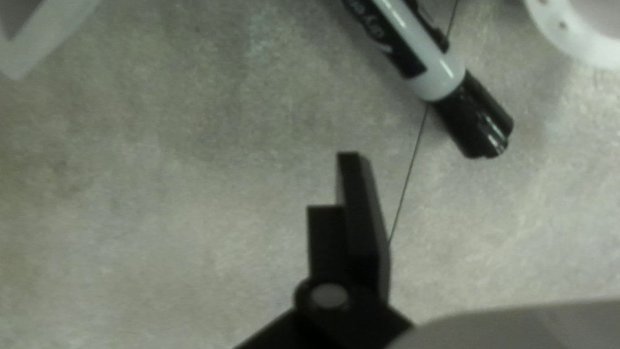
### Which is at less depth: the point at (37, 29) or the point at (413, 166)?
the point at (37, 29)

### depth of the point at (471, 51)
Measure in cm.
about 19.1cm

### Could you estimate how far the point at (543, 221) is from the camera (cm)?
about 22.3cm

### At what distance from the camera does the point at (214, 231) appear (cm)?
about 23.3cm

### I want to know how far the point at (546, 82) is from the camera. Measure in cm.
about 19.5cm

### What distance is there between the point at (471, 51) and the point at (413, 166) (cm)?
about 4.3cm

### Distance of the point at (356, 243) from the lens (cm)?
about 11.4cm

